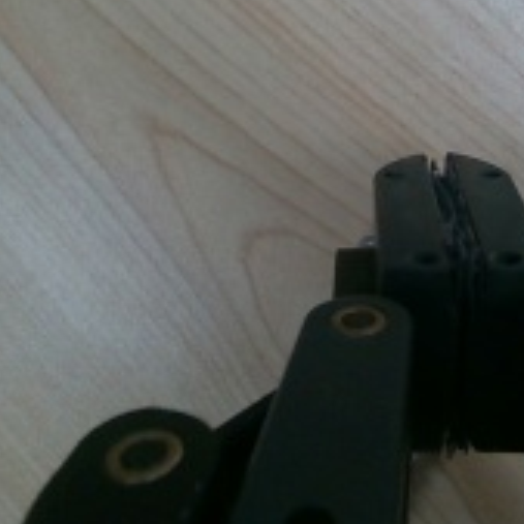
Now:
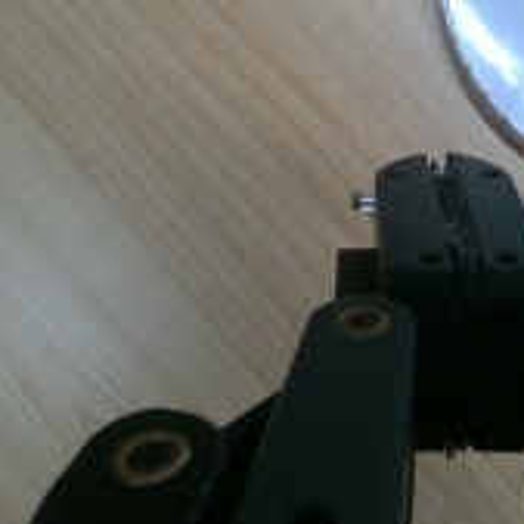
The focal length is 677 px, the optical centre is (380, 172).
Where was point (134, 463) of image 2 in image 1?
on the gripper
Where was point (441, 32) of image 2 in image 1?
out of view
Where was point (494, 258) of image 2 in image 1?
on the gripper
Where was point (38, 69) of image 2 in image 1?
out of view
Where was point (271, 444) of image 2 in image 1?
on the gripper
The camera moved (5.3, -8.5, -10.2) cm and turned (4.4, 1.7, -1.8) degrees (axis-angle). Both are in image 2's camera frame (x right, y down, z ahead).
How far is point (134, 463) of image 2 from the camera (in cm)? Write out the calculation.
Same point in image 1: it moves with the camera, so can't triangulate
Depth: about 5.5 cm
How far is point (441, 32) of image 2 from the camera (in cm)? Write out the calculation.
Same point in image 1: out of view, so can't triangulate
Depth: about 22.8 cm
